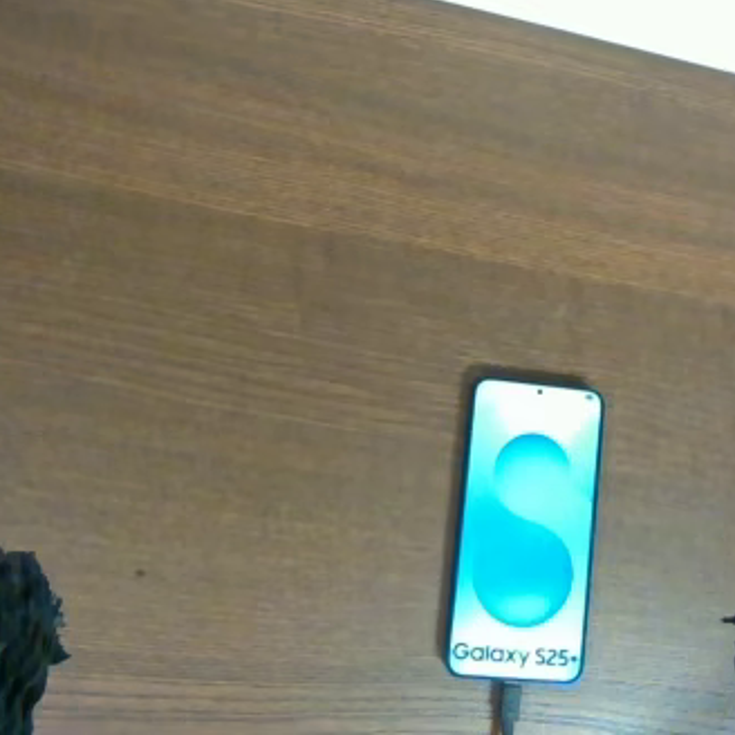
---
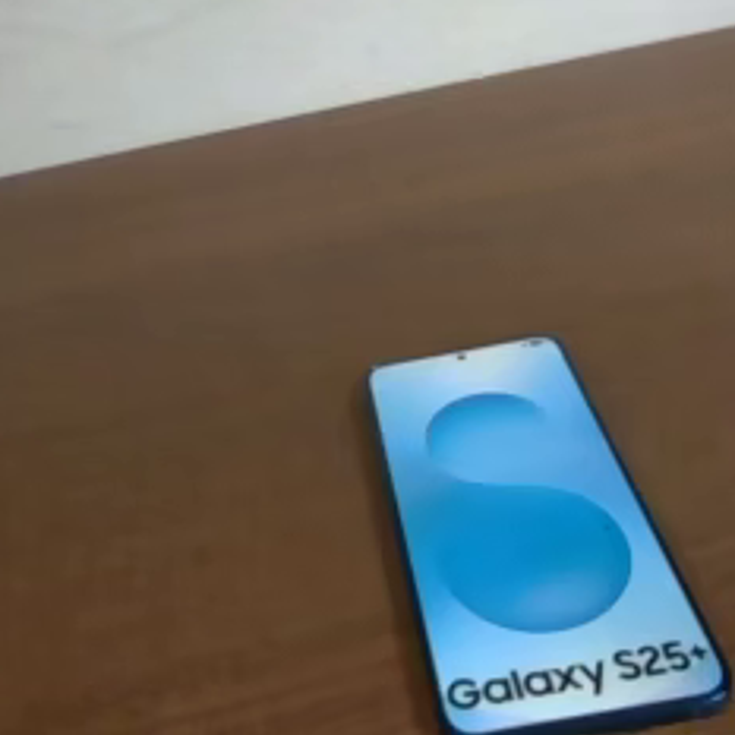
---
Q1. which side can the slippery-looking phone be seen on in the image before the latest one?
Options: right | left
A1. right

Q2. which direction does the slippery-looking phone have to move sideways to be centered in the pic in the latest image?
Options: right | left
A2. left

